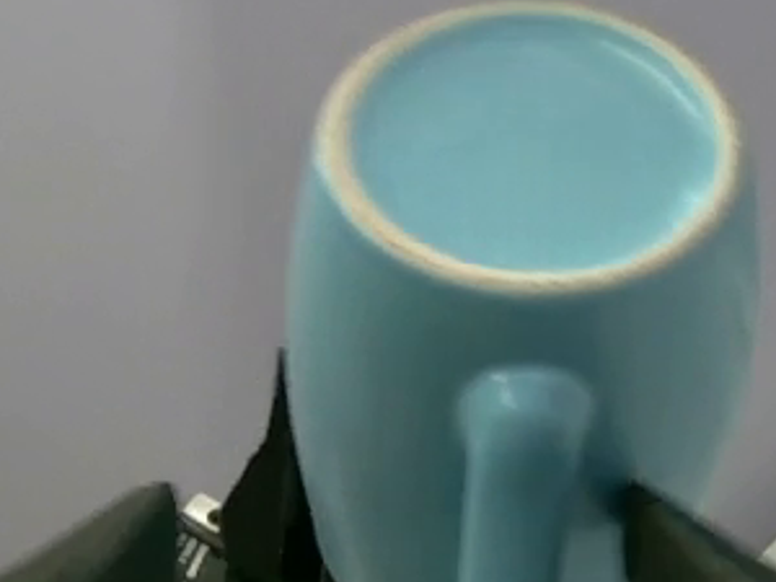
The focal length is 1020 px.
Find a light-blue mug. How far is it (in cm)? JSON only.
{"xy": [518, 340], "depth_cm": 12.3}
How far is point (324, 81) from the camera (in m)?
0.773
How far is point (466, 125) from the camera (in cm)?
13.8
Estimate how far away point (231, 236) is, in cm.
77.2
